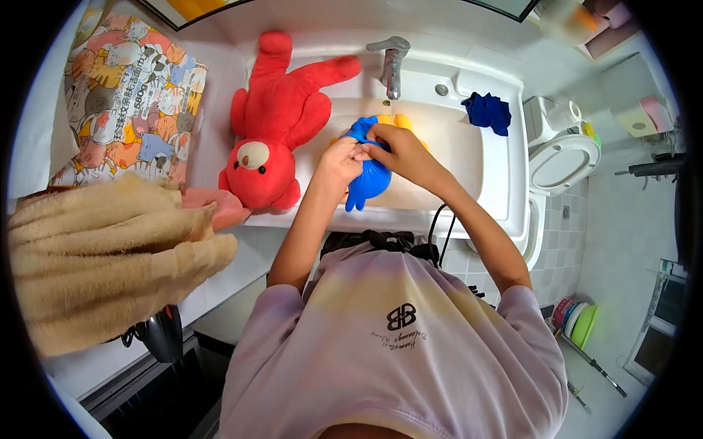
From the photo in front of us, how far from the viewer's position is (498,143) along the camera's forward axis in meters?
0.499

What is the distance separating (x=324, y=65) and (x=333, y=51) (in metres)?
0.057

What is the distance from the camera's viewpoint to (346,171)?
0.992 ft

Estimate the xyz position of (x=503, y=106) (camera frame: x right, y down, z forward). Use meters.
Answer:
(0.439, -0.311, 0.478)

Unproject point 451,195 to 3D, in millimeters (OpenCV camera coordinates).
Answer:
(128, -25, 264)

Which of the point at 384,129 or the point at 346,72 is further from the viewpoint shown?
the point at 346,72

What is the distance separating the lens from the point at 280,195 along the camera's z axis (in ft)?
1.618

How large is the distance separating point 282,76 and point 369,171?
0.326 meters

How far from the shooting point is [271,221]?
0.533 metres

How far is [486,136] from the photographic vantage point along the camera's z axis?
502mm

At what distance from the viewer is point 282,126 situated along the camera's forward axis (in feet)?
1.509

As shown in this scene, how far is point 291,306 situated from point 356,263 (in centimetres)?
11.6

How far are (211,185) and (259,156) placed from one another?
14.8 cm

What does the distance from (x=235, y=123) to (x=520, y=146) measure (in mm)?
751

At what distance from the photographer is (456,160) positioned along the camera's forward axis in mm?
571

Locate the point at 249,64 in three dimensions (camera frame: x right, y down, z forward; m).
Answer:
(-0.282, -0.425, 0.486)

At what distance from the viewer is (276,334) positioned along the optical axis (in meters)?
0.209

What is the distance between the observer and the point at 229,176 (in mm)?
455

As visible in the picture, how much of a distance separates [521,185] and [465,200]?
1.249ft
